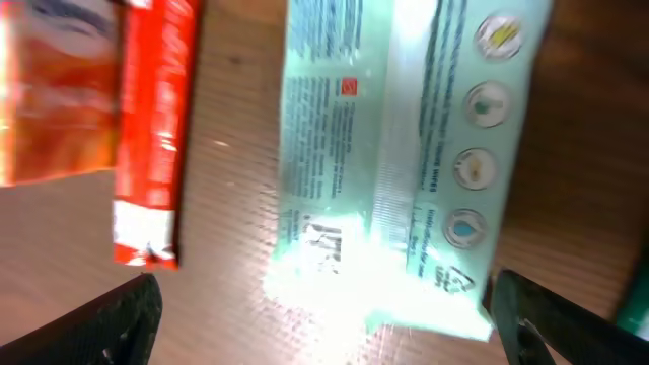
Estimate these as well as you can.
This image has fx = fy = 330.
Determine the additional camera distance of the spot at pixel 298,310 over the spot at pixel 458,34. ~52 mm
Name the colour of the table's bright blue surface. The table's surface is brown, not bright blue.
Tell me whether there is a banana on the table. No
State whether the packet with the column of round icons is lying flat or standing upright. Lying flat
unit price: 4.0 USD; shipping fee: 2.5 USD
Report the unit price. 4.0 USD
